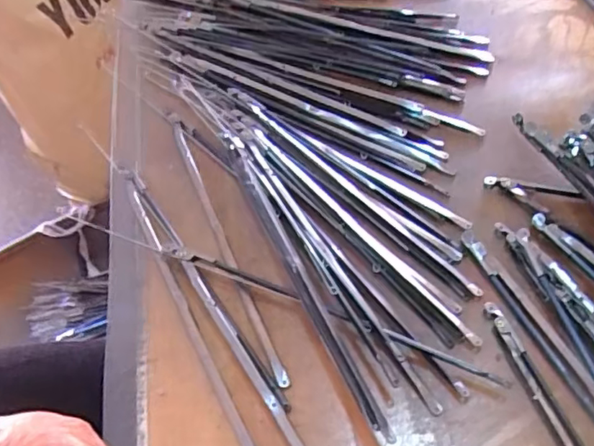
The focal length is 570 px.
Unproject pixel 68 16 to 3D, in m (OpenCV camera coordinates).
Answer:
(-0.294, -0.268, 0.822)

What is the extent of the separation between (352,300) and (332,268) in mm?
21

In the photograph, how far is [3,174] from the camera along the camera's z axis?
125.6 cm

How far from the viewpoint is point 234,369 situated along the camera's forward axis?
9.92 inches

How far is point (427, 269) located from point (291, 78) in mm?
160

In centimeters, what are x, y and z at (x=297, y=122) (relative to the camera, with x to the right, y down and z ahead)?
(0.2, -5.7, 34.0)

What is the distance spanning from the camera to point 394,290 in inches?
10.53

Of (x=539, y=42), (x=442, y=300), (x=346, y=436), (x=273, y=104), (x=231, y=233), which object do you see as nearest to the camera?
(x=346, y=436)

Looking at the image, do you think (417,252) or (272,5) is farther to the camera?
(272,5)

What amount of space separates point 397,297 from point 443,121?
128 millimetres

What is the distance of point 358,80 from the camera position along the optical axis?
1.198 feet

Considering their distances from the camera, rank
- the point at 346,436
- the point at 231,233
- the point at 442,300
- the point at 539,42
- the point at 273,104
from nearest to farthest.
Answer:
the point at 346,436
the point at 442,300
the point at 231,233
the point at 273,104
the point at 539,42

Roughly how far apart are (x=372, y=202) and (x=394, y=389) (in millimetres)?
103

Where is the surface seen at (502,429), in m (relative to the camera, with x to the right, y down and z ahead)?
(0.085, 0.085, 0.223)

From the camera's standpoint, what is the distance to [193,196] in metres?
0.32

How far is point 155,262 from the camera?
29.0cm

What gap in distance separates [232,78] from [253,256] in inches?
5.06

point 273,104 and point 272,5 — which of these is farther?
point 272,5

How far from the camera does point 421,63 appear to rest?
0.37m

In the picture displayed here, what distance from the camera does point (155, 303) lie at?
278 millimetres

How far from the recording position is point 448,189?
0.31 meters

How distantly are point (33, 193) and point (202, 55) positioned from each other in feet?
3.06

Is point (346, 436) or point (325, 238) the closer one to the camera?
point (346, 436)
